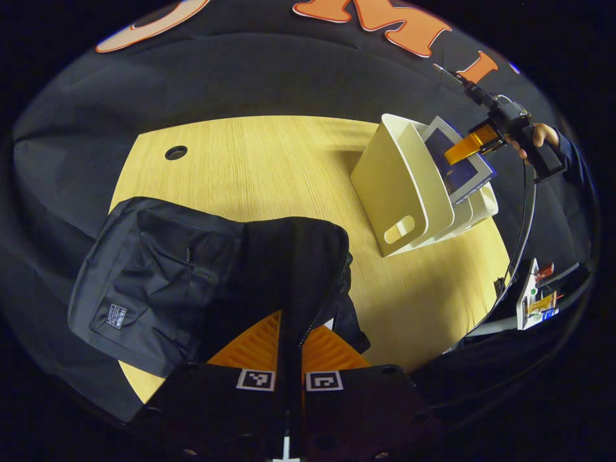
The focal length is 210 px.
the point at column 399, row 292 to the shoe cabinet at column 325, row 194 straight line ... Not in the image.
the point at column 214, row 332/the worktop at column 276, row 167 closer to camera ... The point at column 214, row 332.
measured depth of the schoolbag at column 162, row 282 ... 24 cm.
